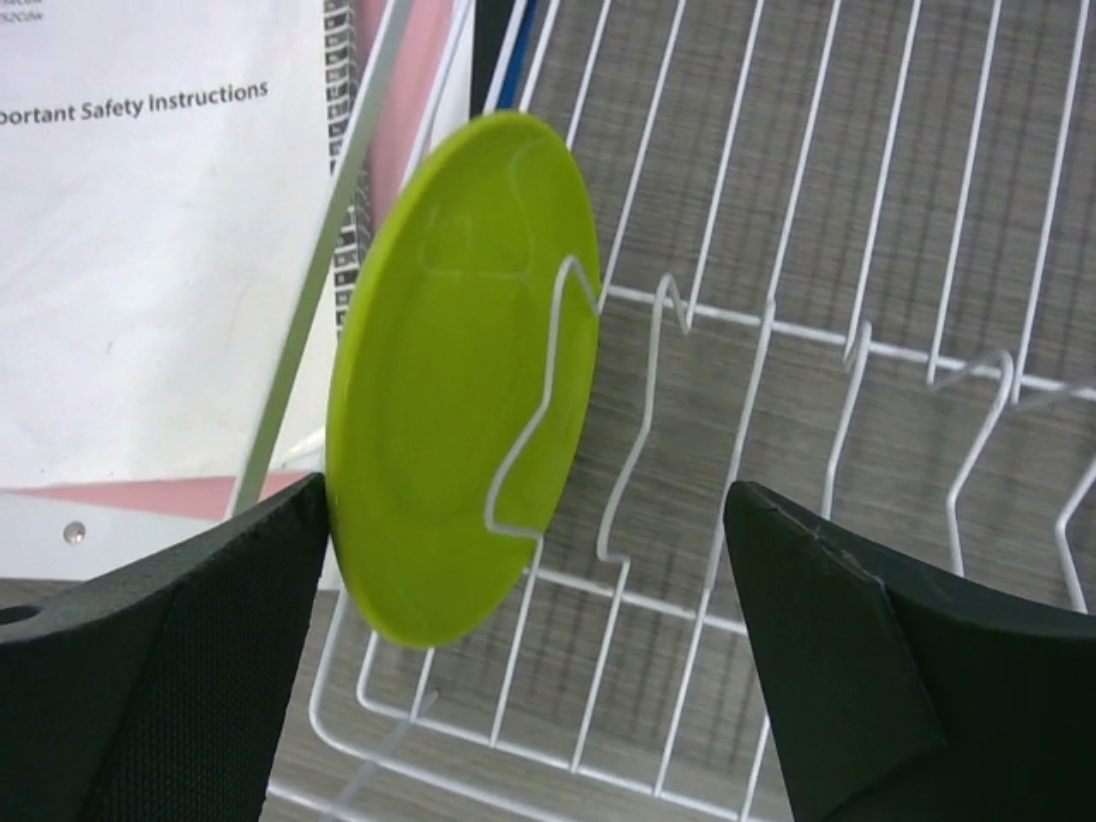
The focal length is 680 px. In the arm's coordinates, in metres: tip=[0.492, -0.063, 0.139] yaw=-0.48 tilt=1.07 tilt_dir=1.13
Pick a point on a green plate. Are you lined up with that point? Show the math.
Green plate: pixel (442, 346)
Going straight down, the gripper lands at: (557, 516)
Offset right in the image ~ -0.023 m
Offset up in the image ~ 0.037 m
Image right, in the arm's axes = (cos(yaw), sin(yaw)) = (cos(-0.48), sin(-0.48)) = (0.887, -0.462)
Image up, in the arm's axes = (-sin(yaw), cos(yaw)) = (0.462, 0.887)
Move = offset right * image right + offset up * image up = -0.023 * (0.887, -0.462) + 0.037 * (0.462, 0.887) = (-0.003, 0.043) m
New position = tip + move = (0.492, -0.063) + (-0.003, 0.043) = (0.489, -0.020) m
Length of the move = sqrt((-0.003)**2 + 0.043**2) = 0.043 m
Lined up (within 0.02 m)? 0.043 >= 0.02, so no
